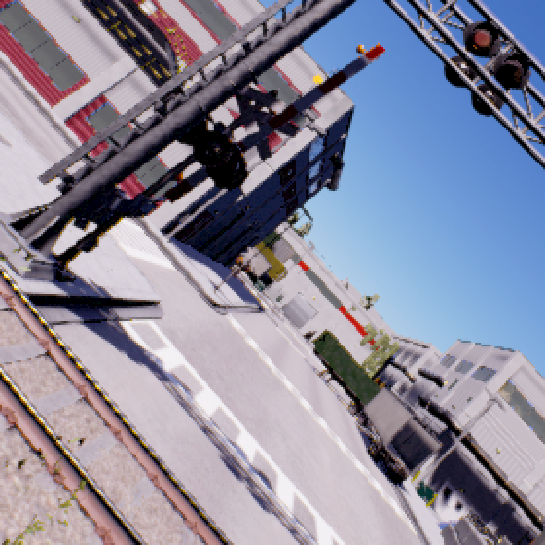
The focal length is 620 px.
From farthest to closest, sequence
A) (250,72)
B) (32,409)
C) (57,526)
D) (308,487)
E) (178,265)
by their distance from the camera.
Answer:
(178,265), (308,487), (250,72), (32,409), (57,526)

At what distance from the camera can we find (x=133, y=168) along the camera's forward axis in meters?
11.2

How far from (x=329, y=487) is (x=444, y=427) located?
40.7 metres

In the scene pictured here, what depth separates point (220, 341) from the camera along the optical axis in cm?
2590

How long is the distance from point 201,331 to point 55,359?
1404 centimetres

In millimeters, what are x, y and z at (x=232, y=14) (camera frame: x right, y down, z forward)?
(-2931, -18789, 44244)

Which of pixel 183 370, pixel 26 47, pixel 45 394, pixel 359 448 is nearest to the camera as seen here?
pixel 45 394

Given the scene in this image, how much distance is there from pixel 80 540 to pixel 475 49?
8.91 meters

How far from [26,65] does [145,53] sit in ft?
32.6

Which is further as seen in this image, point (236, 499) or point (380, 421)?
point (380, 421)

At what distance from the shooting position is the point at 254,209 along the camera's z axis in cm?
5080

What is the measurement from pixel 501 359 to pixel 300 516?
50.4 m

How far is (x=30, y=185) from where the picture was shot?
16260 mm

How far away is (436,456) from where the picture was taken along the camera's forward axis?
2263 inches

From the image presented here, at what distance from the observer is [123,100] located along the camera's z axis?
36.0 metres

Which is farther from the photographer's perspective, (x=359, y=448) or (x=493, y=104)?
(x=359, y=448)

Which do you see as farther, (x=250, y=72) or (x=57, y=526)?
(x=250, y=72)

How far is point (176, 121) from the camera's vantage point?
11.1 meters

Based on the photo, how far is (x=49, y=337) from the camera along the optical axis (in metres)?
9.51

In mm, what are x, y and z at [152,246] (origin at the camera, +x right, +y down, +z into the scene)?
(-5152, -1459, 30310)

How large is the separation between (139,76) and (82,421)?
30.6 m

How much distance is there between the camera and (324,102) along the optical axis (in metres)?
43.6

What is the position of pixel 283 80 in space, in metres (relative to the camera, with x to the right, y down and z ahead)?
(0.76, -13.84, 43.92)
